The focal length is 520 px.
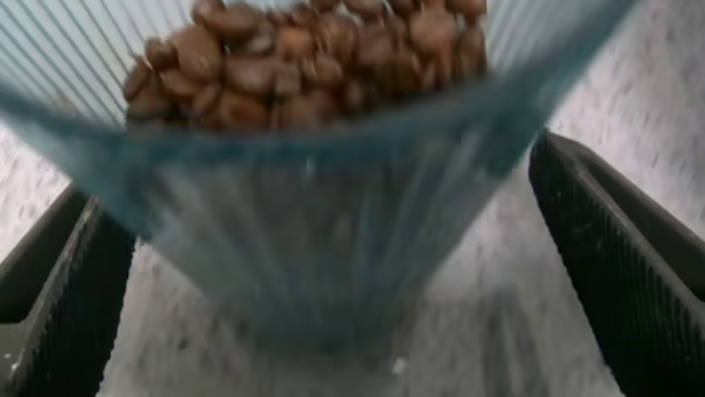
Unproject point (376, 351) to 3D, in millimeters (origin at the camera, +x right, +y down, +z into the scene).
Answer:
(6, 39, 136)

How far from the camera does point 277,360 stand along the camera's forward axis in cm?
13.5

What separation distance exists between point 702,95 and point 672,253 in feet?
0.357

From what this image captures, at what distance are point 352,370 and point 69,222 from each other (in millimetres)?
78

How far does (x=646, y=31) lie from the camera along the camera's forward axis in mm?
188

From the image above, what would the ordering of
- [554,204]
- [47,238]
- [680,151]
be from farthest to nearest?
[680,151]
[554,204]
[47,238]

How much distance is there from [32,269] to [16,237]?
85 mm

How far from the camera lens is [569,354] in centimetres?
13.8

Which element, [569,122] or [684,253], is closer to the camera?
[684,253]

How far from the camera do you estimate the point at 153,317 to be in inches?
5.47

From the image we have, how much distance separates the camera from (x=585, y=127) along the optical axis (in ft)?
0.553

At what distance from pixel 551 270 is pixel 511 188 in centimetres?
2.6

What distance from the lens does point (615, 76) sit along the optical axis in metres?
0.178

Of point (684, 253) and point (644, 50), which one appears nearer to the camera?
point (684, 253)

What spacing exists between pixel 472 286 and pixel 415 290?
0.017 m

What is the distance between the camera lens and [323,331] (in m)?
0.132

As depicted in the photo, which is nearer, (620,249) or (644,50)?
(620,249)

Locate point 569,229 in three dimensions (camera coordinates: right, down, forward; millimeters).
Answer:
(45, 6, 113)

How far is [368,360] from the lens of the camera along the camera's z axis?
0.135 metres

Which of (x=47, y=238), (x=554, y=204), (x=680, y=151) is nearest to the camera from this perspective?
(x=47, y=238)

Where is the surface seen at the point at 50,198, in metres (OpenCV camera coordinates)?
(-0.095, 0.000, 0.155)

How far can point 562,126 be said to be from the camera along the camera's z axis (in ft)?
0.554

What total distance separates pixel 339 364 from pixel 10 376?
0.274 feet
